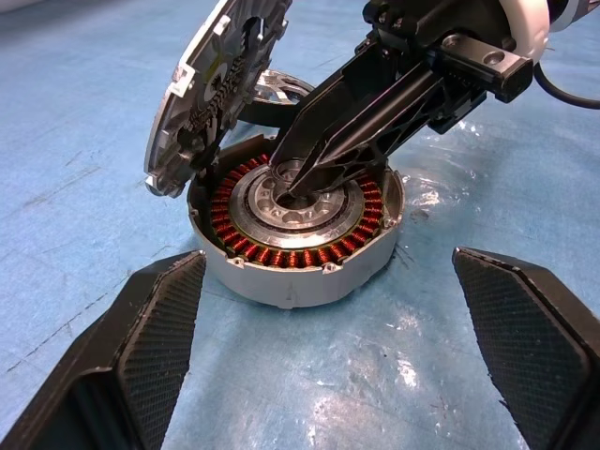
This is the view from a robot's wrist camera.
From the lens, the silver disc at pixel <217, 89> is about 134 millimetres away.
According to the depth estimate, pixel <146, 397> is 68 millimetres from the camera.
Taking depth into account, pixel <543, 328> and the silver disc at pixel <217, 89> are 122 millimetres apart.
